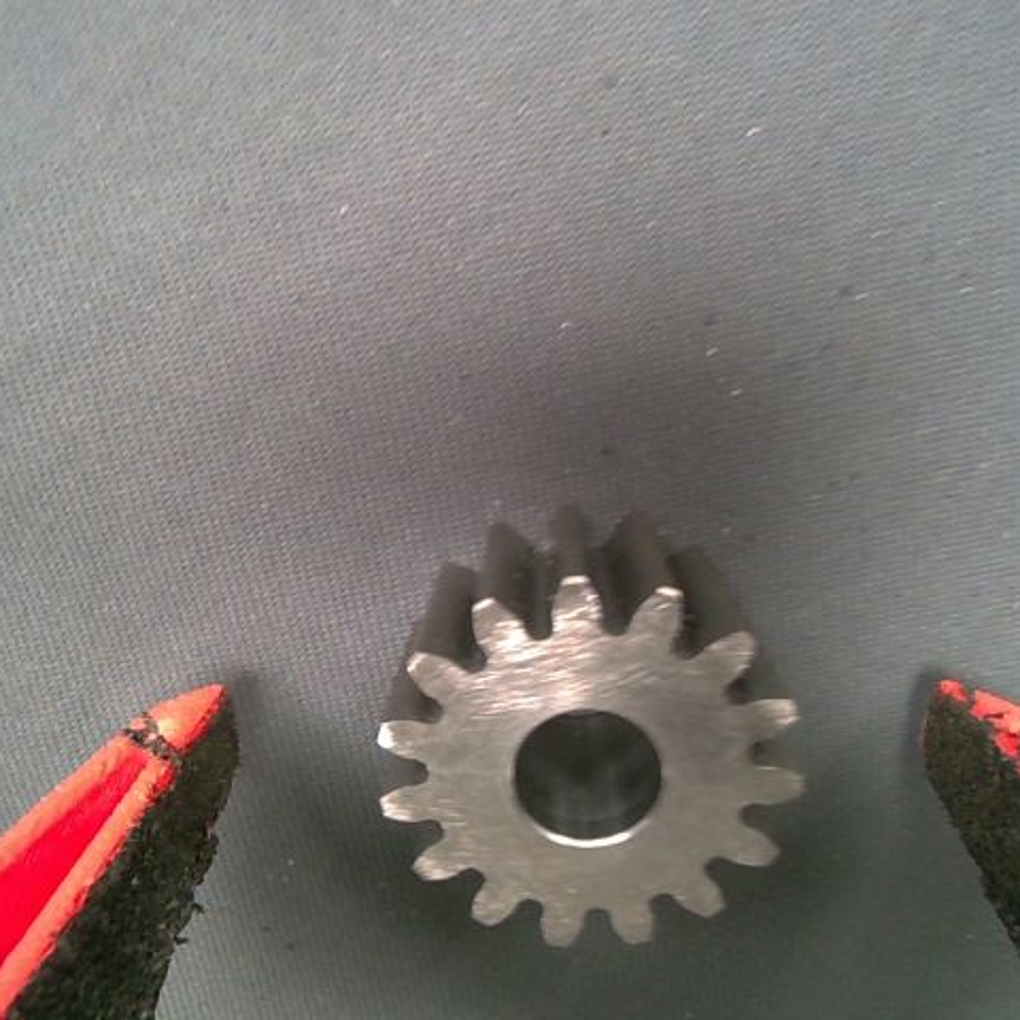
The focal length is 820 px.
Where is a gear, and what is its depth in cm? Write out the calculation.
Pixel: (587, 753)
Edge pixels: (409, 659), (772, 802)
Size in pixels = sqrt((772 - 409)^2 + (802 - 659)^2) = 390 px
Physical size: about 4.1 cm
Depth = focal length * physical size / size in pixels = 820 * 4.1 / 390 = 8.6 cm
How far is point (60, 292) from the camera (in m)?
0.094
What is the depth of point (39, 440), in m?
0.099
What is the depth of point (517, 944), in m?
0.120
